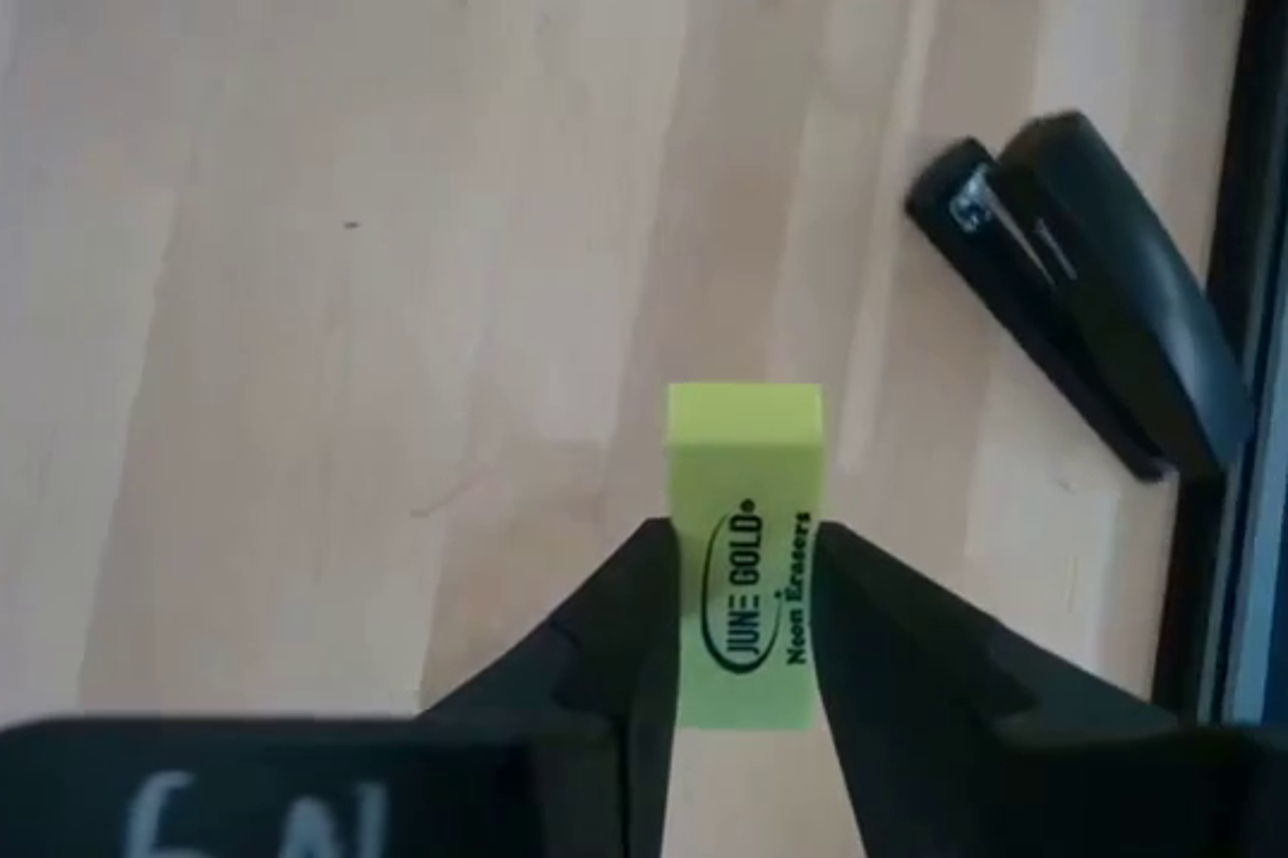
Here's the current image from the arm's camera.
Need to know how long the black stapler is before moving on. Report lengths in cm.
14.9

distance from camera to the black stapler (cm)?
25.5

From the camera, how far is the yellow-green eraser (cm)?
10.1

